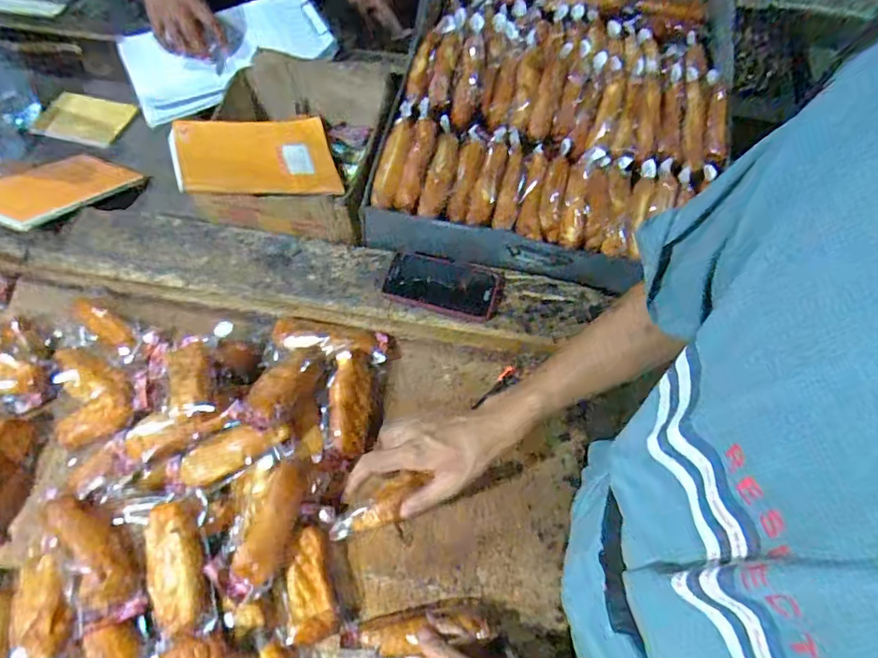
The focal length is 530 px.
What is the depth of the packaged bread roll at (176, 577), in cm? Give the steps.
Edge pixels: (167, 502), (183, 634)
Actual size across the view ~ 13.1 cm
Size in pixels = sqrt((183 - 167)**2 + (634 - 502)**2) = 133 px
Depth = focal length * actual size / size in pixels = 530 * 13.1 / 133 = 52.2 cm
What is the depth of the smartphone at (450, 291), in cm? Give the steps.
Edge pixels: (386, 271), (500, 299)
Actual size across the view ~ 15.3 cm
Size in pixels = sqrt((500 - 386)**2 + (299 - 271)**2) = 117 px
Depth = focal length * actual size / size in pixels = 530 * 15.3 / 117 = 69.3 cm
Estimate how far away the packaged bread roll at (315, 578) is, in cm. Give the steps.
Edge pixels: (306, 526), (313, 643)
Actual size across the view ~ 12.2 cm
Size in pixels = sqrt((313 - 306)**2 + (643 - 526)**2) = 117 px
Depth = focal length * actual size / size in pixels = 530 * 12.2 / 117 = 55.3 cm
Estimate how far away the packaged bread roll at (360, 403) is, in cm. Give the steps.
Edge pixels: (365, 331), (341, 456)
Actual size across the view ~ 15.7 cm
Size in pixels = sqrt((365 - 341)**2 + (456 - 331)**2) = 127 px
Depth = focal length * actual size / size in pixels = 530 * 15.7 / 127 = 65.5 cm
